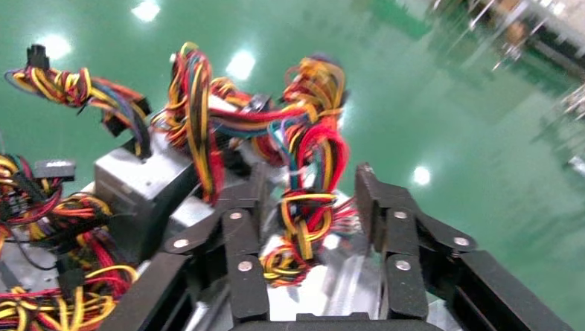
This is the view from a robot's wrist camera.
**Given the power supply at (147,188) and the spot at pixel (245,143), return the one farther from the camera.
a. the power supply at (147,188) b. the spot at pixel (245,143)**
b

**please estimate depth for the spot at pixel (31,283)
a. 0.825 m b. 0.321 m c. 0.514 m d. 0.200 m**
d

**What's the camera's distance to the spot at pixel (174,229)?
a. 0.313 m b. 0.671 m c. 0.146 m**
a

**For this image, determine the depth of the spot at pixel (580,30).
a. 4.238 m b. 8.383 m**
a

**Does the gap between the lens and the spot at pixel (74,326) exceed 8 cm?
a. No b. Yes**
b

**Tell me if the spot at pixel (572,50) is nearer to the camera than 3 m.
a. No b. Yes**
a

